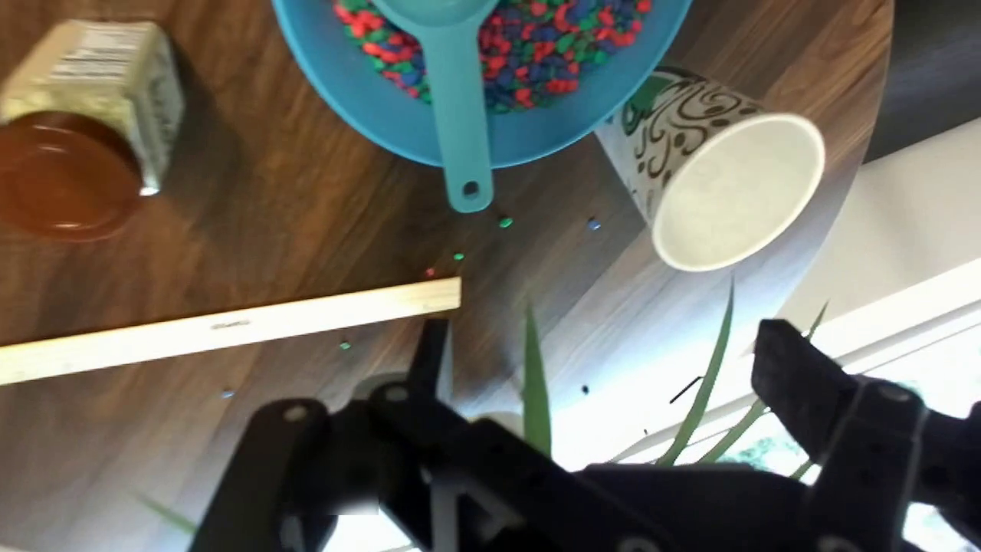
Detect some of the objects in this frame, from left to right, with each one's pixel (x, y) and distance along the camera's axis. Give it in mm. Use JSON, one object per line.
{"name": "jar with brown lid", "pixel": [91, 117], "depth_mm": 190}
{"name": "wooden ruler", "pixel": [100, 349], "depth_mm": 368}
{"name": "green plant leaf", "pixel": [174, 519], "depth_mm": 500}
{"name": "blue bowl", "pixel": [344, 77], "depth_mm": 242}
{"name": "teal plastic scoop", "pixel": [446, 31], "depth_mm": 225}
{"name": "small colored pebble", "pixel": [534, 53], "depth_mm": 270}
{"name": "patterned paper cup", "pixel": [714, 175], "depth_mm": 318}

